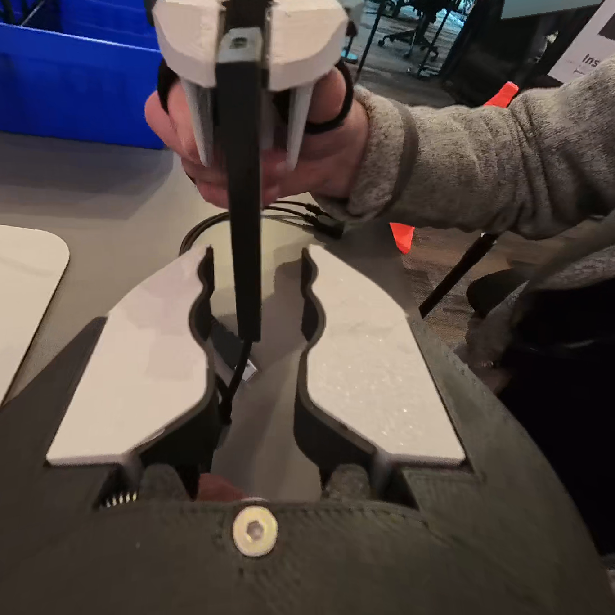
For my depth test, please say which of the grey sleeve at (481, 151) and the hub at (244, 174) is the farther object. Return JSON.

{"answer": "grey sleeve"}

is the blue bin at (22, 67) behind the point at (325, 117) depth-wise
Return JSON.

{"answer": true}

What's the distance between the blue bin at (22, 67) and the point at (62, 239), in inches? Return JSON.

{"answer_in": 6}

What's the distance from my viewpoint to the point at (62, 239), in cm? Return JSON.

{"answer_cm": 26}

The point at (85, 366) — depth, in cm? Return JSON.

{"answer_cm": 7}

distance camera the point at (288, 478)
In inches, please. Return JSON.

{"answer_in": 9}

